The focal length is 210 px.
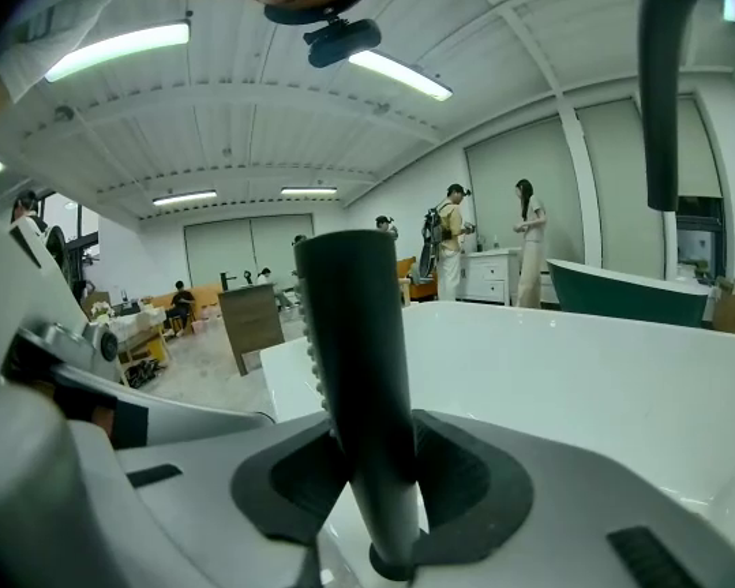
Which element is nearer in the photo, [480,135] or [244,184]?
[480,135]

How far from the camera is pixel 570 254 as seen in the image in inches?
74.25

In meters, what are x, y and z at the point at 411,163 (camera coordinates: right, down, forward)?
(0.838, -2.651, 3.716)

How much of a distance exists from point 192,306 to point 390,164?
5.442 meters

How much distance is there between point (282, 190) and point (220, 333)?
2.974 metres

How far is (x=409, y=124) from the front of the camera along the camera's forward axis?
249.5 centimetres

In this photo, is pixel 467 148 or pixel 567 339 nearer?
pixel 567 339

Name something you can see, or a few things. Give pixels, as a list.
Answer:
- holder (389, 562)

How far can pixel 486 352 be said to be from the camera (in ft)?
2.185

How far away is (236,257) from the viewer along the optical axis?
174.23 inches

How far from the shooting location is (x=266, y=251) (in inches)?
184.33

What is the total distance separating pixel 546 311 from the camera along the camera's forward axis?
1.652ft

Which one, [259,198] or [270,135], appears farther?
[259,198]

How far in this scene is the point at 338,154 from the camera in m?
3.432

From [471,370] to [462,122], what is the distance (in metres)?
3.515

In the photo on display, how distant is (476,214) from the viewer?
2928mm

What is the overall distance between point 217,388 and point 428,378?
1764 millimetres

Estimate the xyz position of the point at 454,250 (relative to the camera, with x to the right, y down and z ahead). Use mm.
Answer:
(1040, -534, 2316)
